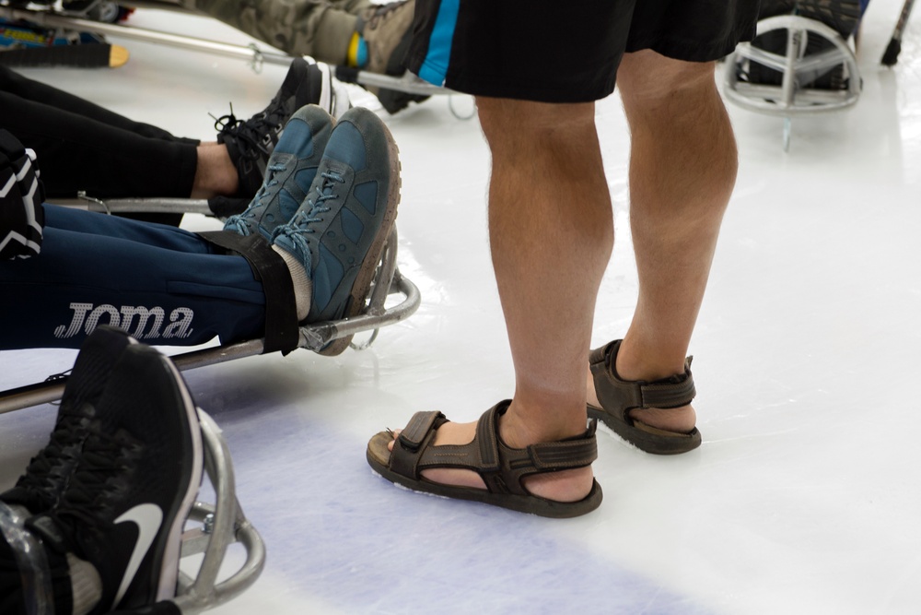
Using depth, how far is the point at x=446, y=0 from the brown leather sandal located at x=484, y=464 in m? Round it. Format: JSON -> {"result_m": 0.5}
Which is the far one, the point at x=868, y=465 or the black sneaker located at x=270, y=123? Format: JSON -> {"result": "black sneaker located at x=270, y=123"}
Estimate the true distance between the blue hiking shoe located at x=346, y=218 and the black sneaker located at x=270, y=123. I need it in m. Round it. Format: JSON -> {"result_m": 0.4}
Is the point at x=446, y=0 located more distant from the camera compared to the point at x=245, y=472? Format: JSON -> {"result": false}
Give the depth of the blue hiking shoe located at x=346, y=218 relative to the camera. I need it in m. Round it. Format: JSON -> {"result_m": 1.8}
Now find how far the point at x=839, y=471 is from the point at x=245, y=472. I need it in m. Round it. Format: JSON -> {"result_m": 0.7}
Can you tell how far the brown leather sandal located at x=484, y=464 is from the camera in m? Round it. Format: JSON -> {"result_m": 1.6}
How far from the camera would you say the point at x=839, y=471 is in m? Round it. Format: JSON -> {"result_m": 1.7}
